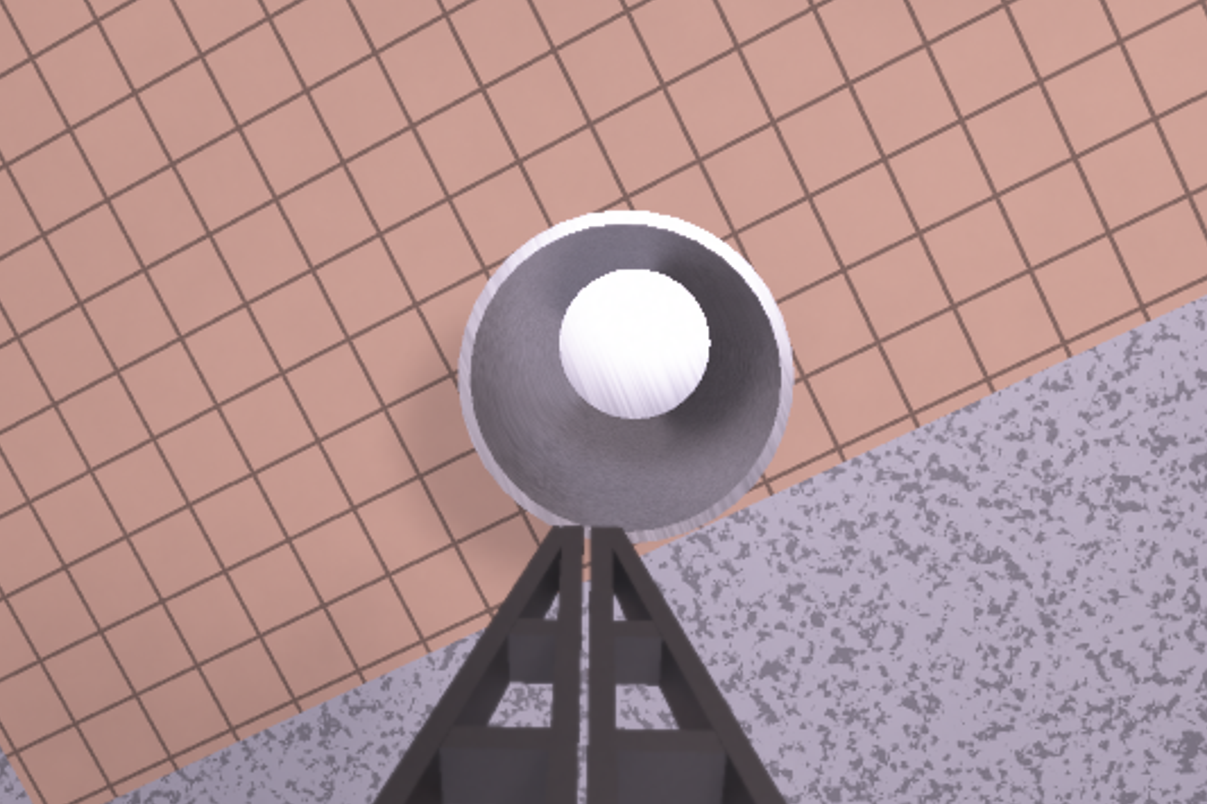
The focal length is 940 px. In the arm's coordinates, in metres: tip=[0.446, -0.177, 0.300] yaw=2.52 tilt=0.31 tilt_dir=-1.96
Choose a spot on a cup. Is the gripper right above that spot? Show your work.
Cup: pixel (626, 374)
Spot straight below the gripper: (631, 368)
Error right in the picture ≈ -0.002 m
Error up in the picture ≈ -0.002 m
Picture right, in the arm's axes = (cos(yaw), sin(yaw)) = (cos(2.52), sin(2.52)) = (-0.813, 0.582)
Picture up, in the arm's axes = (-sin(yaw), cos(yaw)) = (-0.582, -0.813)
Move = error right * picture right + error up * picture up = -0.002 * (-0.813, 0.582) + (-0.002) * (-0.582, -0.813) = (0.003, 0.000) m
Goal = tip + move = (0.446, -0.177) + (0.003, 0.000) = (0.449, -0.177) m
Distance to move = sqrt(0.003^2 + 0.000^2) = 0.003 m
Lined up (within 0.02 m)? 0.003 < 0.02, so yes
